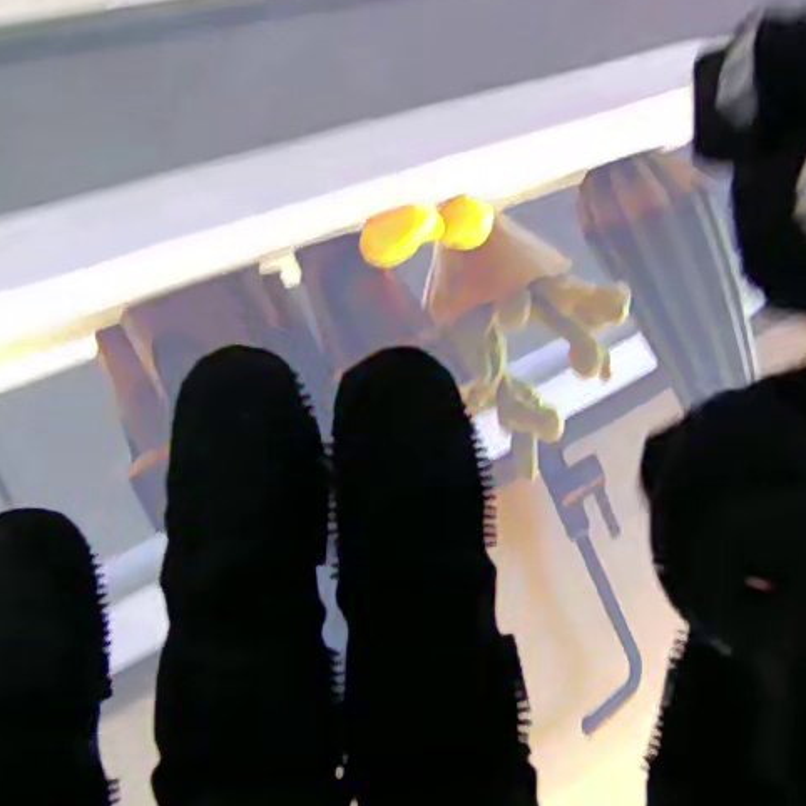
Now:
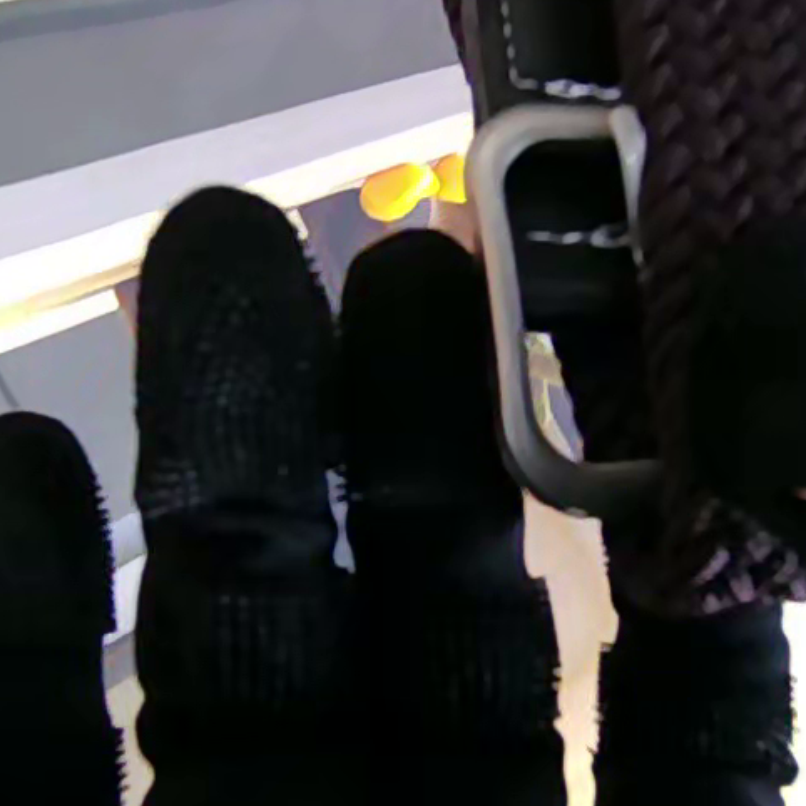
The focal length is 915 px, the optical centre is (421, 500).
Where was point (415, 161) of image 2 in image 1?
[420, 202]
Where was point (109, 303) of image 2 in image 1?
[91, 351]
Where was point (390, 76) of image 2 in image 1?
[402, 108]
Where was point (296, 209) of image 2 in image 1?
[292, 251]
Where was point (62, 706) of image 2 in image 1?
on the gripper
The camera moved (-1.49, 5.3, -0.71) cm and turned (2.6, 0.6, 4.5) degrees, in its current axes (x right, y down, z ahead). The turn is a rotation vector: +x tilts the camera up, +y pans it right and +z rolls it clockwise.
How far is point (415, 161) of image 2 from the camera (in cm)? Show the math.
Same point in image 1: (420, 202)
Lens distortion: small
With the camera's turn undone = (420, 202) rotated by (-2.6, -0.6, -4.5) degrees = (389, 249)
Shift in y = 249 - 161 = 88 px
Pixels from centre = 249 - 500 = -251 px
Depth = (focal length × move down - pixels from centre × move ahead) / shift = (915 × 5.3 - (-251) × (-0.71)) / 88 = (4849.5 - 178.21) / 88 = 4671.29 / 88 = 53.1 cm
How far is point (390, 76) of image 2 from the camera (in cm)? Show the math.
Same point in image 1: (402, 108)
Lens distortion: small
With the camera's turn undone = (402, 108) rotated by (-2.6, -0.6, -4.5) degrees = (364, 159)
Shift in y = 159 - 76 = 83 px
Pixels from centre = 159 - 500 = -341 px
Depth = (focal length × move down - pixels from centre × move ahead) / shift = (915 × 5.3 - (-341) × (-0.71)) / 83 = (4849.5 - 242.11) / 83 = 4607.39 / 83 = 55.5 cm
